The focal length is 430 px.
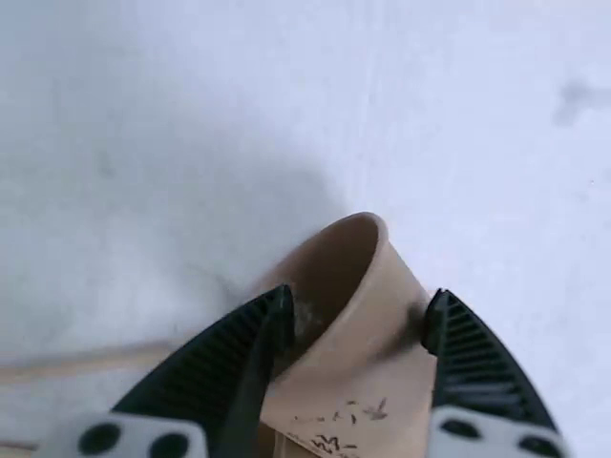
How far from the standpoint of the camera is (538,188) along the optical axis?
0.18 metres

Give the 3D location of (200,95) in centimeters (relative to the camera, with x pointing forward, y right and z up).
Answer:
(16.8, -4.4, 5.2)

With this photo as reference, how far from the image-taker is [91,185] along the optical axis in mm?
171

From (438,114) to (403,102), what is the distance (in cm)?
1.5

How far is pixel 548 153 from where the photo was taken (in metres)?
0.17

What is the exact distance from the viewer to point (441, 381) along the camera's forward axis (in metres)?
0.09

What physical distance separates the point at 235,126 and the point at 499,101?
0.11m

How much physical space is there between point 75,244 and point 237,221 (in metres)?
0.07

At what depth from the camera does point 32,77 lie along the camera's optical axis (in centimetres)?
16.5

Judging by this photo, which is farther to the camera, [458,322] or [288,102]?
[288,102]

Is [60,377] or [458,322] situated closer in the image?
[458,322]

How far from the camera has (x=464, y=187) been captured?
17.6cm

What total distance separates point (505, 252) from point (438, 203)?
0.116 feet

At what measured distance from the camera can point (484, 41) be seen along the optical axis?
169 mm

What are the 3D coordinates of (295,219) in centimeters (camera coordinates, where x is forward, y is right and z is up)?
(17.5, -0.8, 0.4)

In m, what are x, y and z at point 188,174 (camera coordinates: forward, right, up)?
(0.172, -0.050, 0.022)

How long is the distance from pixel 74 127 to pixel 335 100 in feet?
0.34

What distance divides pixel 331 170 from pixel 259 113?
3.6 cm

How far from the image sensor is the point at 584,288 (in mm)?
183

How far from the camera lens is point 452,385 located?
9.0cm
